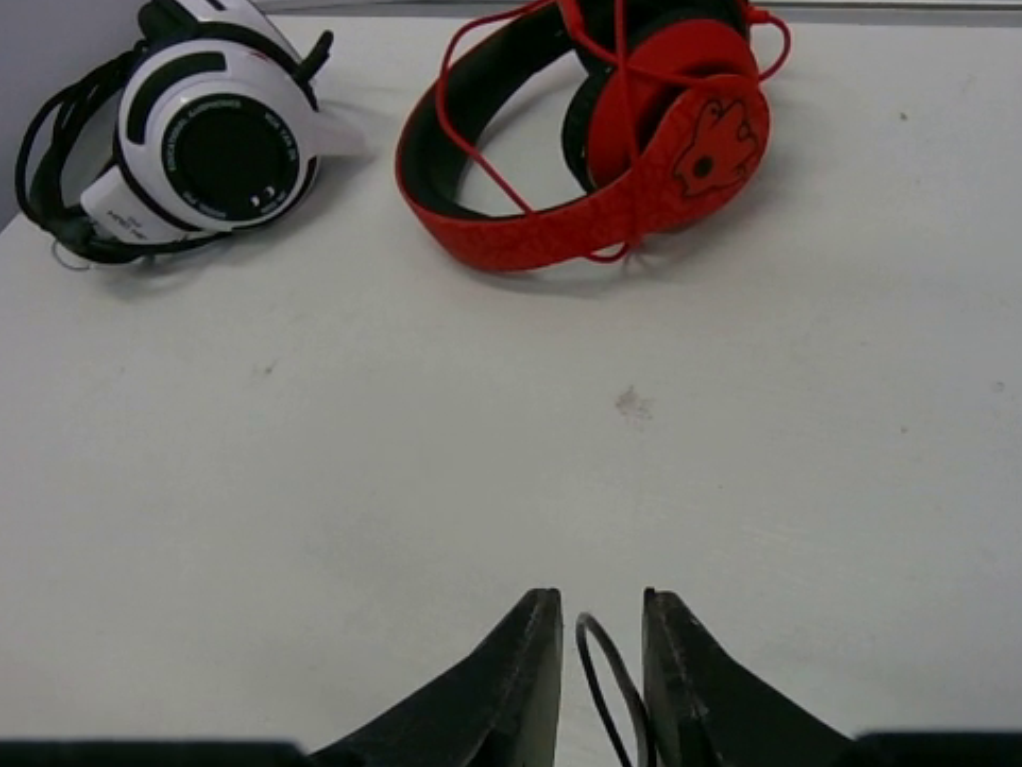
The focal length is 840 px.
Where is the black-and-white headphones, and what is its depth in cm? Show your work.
Location: (226, 132)
Edge pixels: (53, 235), (291, 47)
Apparent size = √((291 − 53)² + (235 − 47)²) = 303 px
Real size ≈ 16.2 cm
Distance = focal length × real size / apparent size = 840 × 16.2 / 303 = 44.9 cm
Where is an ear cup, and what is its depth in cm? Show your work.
Location: (687, 43)
Edge pixels: (585, 136), (731, 30)
Apparent size = √((731 − 585)² + (136 − 30)²) = 180 px
Real size ≈ 7.2 cm
Distance = focal length × real size / apparent size = 840 × 7.2 / 180 = 33.6 cm
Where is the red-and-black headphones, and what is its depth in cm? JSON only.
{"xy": [670, 117], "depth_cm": 32.8}
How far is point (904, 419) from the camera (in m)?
0.313
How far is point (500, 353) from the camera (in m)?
0.383
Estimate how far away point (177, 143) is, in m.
0.409
